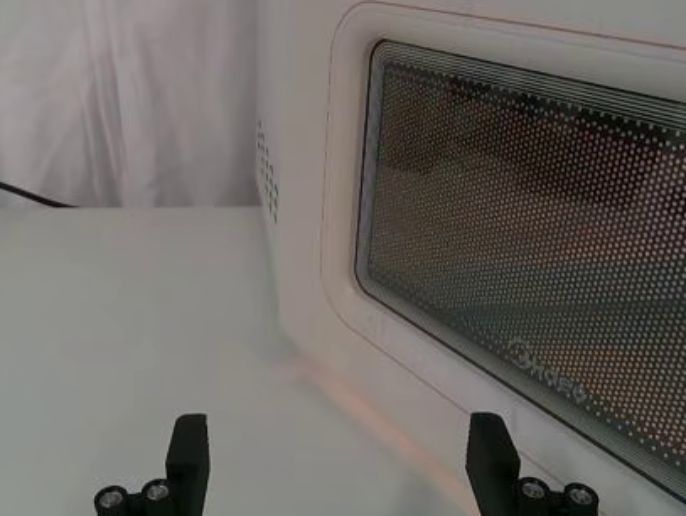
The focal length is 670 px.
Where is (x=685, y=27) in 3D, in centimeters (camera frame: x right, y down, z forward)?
(9.4, -6.4, 18.5)

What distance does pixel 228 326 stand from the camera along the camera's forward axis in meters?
0.441

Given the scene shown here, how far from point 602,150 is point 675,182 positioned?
0.025m

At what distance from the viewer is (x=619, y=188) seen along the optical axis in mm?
219

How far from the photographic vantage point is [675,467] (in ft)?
0.750

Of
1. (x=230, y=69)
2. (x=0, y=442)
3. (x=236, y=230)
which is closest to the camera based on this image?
(x=0, y=442)

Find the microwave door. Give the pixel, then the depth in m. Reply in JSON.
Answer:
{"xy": [599, 290], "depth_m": 0.236}

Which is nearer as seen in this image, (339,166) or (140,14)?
(339,166)

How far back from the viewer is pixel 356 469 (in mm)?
330

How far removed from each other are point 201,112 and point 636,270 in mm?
509

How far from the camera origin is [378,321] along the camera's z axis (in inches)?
13.14

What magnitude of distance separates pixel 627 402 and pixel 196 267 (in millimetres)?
351

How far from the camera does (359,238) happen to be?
0.333 metres

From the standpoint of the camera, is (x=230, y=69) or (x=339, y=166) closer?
(x=339, y=166)

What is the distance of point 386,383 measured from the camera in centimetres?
34.2

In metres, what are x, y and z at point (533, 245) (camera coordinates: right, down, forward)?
(0.070, -0.005, 0.252)

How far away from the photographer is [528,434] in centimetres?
27.3

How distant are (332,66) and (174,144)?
37.7 cm
